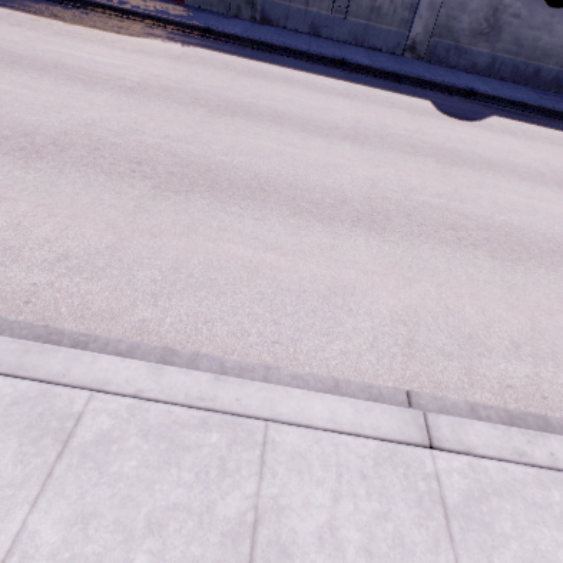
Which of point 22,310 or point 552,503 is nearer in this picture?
point 552,503

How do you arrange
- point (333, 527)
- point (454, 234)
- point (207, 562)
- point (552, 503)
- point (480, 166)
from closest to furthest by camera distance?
1. point (207, 562)
2. point (333, 527)
3. point (552, 503)
4. point (454, 234)
5. point (480, 166)

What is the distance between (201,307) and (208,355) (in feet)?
2.33

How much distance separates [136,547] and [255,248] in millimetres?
3554

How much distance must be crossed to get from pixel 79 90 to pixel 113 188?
13.3ft

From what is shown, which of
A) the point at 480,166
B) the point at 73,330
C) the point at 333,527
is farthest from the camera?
the point at 480,166

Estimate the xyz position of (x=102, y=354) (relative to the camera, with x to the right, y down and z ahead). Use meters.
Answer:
(-1.36, 0.53, 3.64)

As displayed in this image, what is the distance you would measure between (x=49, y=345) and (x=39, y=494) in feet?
3.74

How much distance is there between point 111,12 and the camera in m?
15.5

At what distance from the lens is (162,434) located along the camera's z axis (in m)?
3.25

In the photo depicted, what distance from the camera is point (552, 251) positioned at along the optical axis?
23.7ft

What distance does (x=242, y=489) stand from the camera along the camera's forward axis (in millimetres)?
3059

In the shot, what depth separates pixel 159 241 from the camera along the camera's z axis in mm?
5430

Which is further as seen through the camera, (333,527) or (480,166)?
(480,166)

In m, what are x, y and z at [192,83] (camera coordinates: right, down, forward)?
(-2.15, -4.83, 10.77)

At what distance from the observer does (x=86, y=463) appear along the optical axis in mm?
3008

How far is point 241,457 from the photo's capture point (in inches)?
127

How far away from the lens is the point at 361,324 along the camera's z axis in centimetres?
493

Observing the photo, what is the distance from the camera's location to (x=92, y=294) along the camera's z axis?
454 cm

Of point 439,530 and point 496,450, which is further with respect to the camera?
point 496,450

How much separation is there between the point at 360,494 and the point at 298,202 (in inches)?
179

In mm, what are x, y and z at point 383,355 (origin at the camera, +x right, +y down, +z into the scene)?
(1019, 714, 4619)

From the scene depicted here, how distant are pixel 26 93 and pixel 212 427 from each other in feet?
25.6
